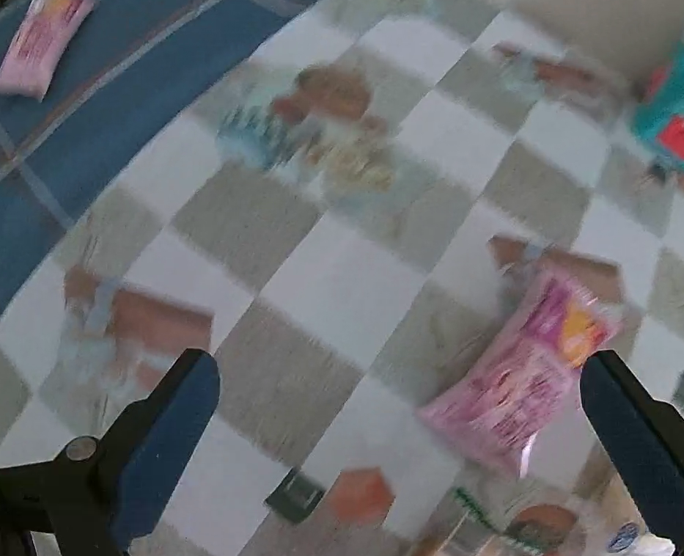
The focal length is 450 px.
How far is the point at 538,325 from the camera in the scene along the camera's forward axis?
197 millimetres

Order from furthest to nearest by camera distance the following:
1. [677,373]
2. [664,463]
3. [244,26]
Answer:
1. [244,26]
2. [677,373]
3. [664,463]

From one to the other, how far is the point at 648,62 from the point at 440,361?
0.31 metres

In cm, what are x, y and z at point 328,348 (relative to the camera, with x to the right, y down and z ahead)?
(-0.7, 3.5, 22.3)

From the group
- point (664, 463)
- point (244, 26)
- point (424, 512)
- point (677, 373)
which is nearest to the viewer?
point (664, 463)

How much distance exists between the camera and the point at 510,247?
0.816ft

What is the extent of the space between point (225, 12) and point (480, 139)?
0.711ft

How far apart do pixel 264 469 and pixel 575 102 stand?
32.8cm

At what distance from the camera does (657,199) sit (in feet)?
0.89

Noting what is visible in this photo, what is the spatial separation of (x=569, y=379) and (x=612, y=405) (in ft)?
0.39

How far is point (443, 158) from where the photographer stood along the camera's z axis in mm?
265

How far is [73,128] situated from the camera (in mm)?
252

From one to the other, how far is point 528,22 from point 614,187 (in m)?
0.17

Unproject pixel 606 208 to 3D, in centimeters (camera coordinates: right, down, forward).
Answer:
(17.8, -4.4, 26.4)

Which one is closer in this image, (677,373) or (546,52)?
(677,373)

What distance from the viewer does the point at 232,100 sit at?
0.876ft

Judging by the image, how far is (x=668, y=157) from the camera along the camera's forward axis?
283 millimetres

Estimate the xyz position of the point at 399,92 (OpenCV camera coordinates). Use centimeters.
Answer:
(3.6, -12.3, 28.0)

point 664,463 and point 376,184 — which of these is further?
point 376,184

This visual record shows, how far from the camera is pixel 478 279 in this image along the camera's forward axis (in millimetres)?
241

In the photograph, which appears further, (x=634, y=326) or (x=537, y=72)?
(x=537, y=72)

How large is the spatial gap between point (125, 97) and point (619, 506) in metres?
0.40

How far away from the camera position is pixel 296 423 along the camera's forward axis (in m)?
0.21
